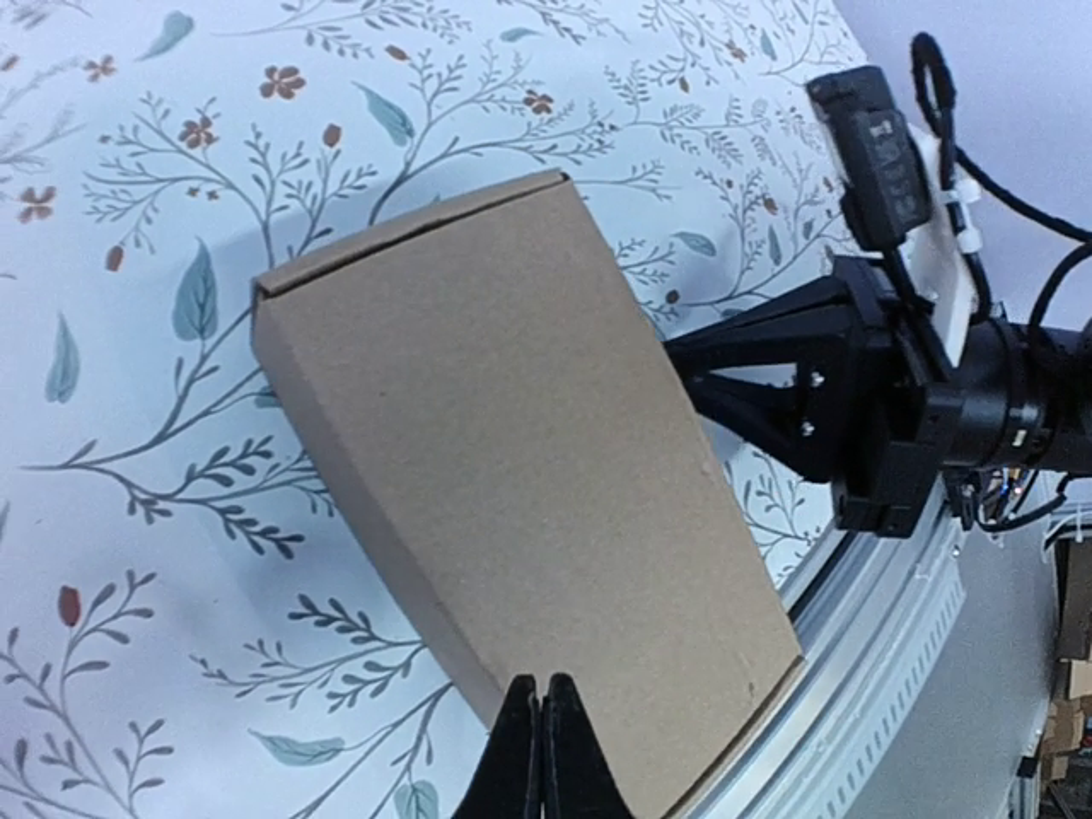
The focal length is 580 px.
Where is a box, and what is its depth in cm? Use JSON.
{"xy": [471, 376], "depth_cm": 13.2}
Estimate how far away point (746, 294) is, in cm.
26.3
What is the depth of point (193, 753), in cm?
12.5
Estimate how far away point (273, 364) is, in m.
0.133
